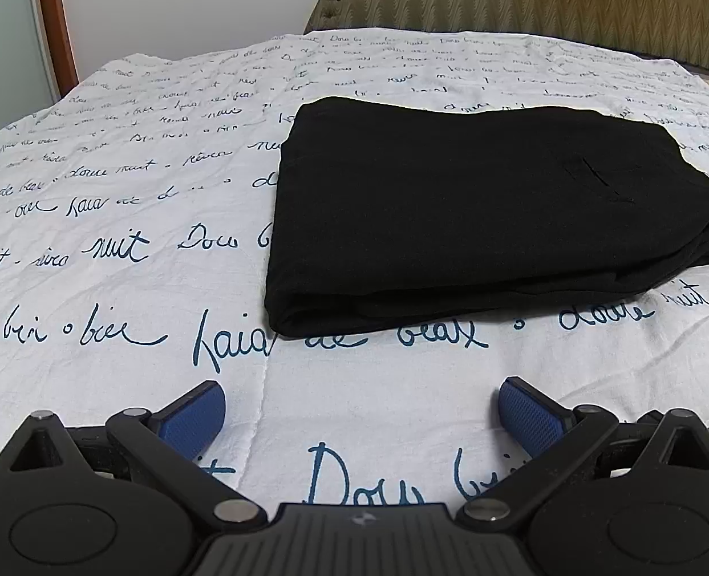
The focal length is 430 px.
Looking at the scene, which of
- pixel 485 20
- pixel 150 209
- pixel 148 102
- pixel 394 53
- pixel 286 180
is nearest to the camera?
pixel 286 180

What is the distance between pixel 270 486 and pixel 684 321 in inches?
7.36

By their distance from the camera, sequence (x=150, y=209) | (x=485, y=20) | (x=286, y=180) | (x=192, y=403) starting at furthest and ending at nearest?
(x=485, y=20), (x=150, y=209), (x=286, y=180), (x=192, y=403)

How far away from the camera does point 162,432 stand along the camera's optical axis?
0.10 meters

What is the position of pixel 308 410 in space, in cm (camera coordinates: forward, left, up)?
(14.5, 1.6, -4.3)

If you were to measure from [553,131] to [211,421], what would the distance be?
0.882 ft

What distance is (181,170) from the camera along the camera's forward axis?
11.86 inches

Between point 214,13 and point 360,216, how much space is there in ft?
4.09

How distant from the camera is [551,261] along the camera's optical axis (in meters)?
0.16

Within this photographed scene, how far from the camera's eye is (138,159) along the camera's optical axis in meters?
0.33

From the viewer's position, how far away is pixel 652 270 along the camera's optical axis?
0.554ft

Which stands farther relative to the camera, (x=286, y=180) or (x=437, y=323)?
(x=286, y=180)

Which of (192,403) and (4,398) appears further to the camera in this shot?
(4,398)

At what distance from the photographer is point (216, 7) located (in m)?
1.04

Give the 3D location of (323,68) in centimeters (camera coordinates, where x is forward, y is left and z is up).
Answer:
(53.6, 4.4, 30.5)

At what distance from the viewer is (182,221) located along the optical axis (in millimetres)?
240

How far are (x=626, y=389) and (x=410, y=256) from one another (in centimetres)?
10.2

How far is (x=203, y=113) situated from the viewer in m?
0.43

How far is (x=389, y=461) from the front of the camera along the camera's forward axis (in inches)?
5.11

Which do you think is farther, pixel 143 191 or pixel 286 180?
pixel 143 191

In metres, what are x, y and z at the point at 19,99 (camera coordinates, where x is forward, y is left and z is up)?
(0.887, 1.011, 0.559)

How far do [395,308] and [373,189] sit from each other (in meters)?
0.07

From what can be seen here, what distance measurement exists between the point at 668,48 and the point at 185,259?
5.340 feet
